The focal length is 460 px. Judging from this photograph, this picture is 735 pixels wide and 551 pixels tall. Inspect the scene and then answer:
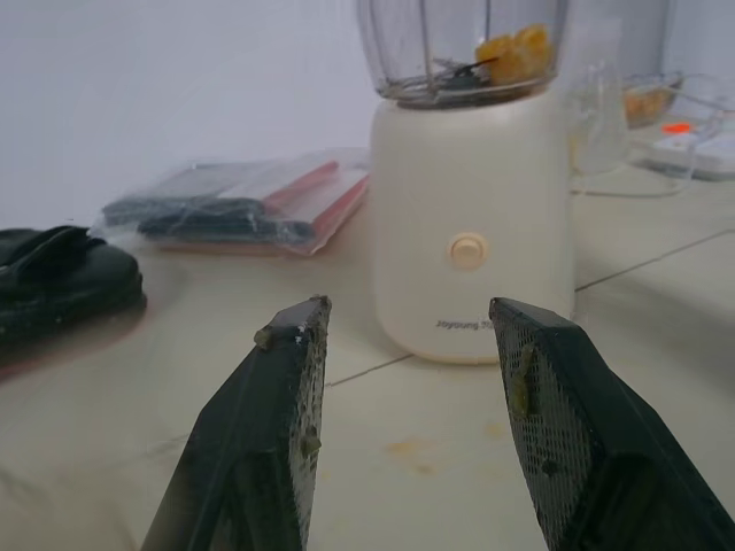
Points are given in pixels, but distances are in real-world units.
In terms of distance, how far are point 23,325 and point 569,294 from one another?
1.222 feet

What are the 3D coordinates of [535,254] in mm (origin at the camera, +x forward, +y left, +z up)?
(243, -91, 12)

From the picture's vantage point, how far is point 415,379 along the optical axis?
271 millimetres

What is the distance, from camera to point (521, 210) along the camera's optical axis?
0.233m

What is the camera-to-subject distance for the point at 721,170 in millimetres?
450

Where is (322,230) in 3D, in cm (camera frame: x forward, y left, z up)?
(42.0, 4.1, 4.4)

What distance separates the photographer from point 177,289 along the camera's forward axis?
419 millimetres

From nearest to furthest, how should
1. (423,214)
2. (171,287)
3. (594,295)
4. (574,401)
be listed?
(574,401) < (423,214) < (594,295) < (171,287)

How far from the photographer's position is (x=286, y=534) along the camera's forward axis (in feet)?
0.219

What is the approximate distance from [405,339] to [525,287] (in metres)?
0.079

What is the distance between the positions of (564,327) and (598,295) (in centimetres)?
27.3

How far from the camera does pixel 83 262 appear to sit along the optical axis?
1.192ft

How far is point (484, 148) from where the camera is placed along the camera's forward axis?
0.724ft

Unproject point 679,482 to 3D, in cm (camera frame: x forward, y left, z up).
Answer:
(5.7, -4.0, -2.6)

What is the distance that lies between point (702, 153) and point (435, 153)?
1.326ft

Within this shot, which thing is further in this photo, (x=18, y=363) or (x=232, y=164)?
(x=232, y=164)

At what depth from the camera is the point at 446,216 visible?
239mm

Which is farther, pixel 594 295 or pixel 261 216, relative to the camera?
pixel 261 216

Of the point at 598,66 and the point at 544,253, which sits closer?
the point at 544,253

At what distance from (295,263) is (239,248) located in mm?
69

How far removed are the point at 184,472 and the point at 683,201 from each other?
0.511 m

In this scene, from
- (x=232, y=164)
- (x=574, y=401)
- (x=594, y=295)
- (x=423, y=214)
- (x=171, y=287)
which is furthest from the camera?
(x=232, y=164)

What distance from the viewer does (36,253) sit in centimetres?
32.9
